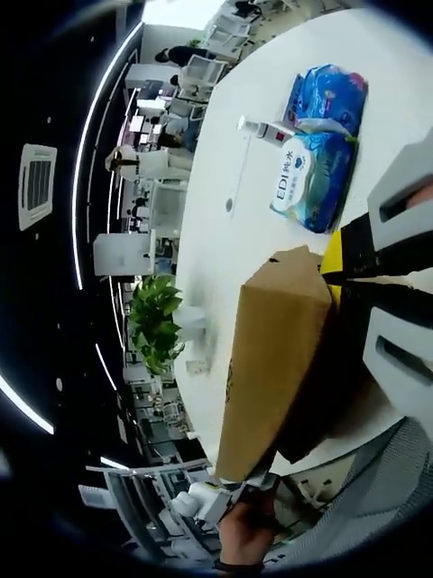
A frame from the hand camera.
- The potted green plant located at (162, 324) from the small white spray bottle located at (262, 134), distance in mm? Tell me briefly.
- Just about 575 millimeters.
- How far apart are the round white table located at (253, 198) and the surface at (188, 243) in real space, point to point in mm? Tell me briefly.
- Just about 597 millimeters.
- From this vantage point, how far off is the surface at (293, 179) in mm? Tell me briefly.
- The surface at (293, 179) sits about 217 millimeters away.
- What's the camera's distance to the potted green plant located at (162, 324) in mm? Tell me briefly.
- Estimated at 576 millimeters.
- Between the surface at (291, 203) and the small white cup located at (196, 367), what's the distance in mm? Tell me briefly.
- My estimate is 699 millimeters.
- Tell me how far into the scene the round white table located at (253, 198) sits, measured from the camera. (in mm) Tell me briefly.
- Roughly 417 millimeters from the viewpoint.
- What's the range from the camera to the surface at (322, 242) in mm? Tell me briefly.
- I'd say 259 millimeters.
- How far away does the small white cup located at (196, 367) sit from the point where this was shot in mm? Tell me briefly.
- Maybe 709 millimeters.
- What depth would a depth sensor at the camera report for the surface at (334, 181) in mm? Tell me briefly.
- Looks like 199 millimeters.
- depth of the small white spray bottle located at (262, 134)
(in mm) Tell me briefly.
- Depth: 238 millimeters.
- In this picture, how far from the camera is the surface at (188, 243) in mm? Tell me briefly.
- Somewhere near 947 millimeters.
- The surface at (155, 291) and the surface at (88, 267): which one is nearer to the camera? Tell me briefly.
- The surface at (155, 291) is nearer.
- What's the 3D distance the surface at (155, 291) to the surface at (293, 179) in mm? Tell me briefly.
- That's roughly 596 millimeters.
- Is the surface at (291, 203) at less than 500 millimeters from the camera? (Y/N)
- Y.
